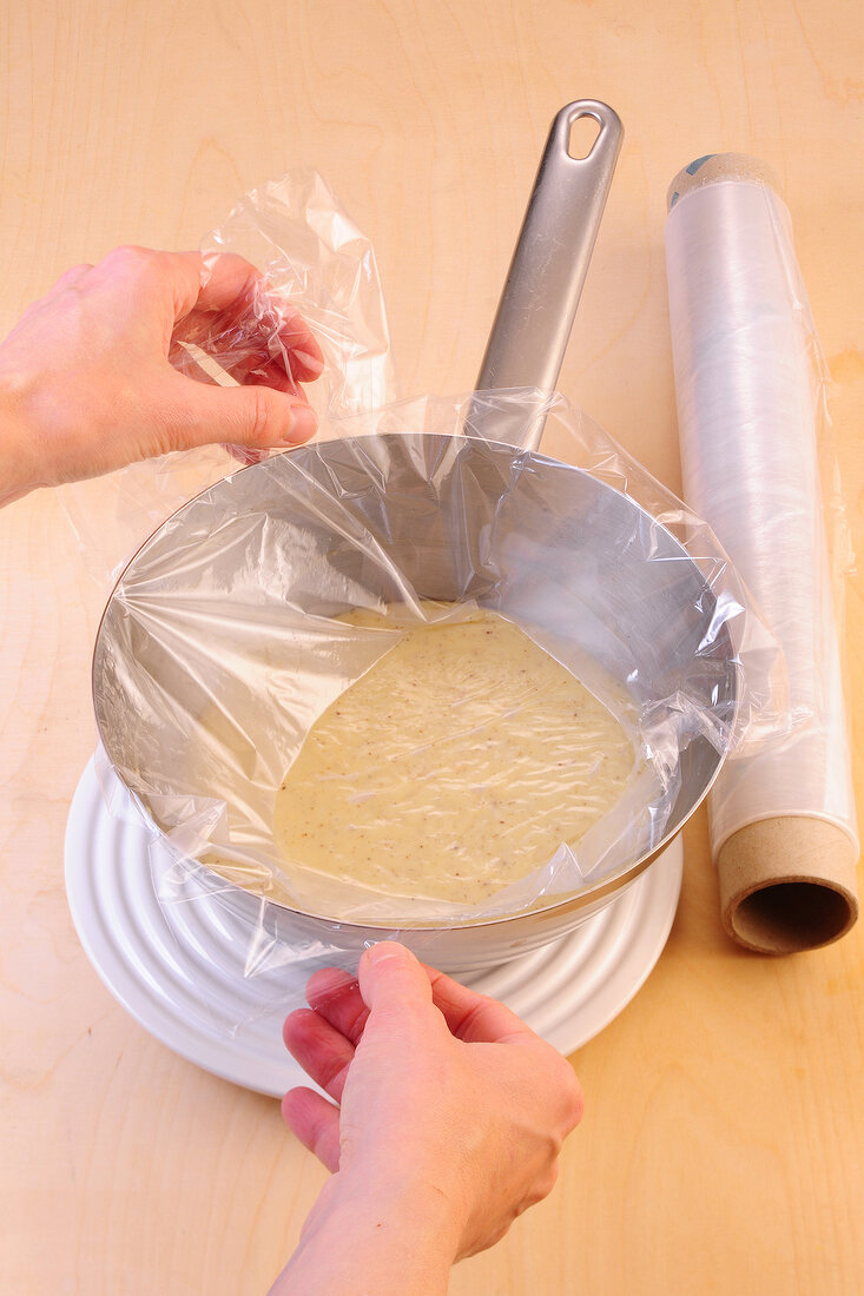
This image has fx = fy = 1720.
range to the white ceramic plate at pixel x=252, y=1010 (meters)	0.521
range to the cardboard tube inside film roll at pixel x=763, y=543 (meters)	0.592
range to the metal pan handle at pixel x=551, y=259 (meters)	0.599
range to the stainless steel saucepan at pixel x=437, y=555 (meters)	0.625
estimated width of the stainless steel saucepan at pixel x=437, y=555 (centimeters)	18.3
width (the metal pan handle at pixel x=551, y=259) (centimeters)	2.6
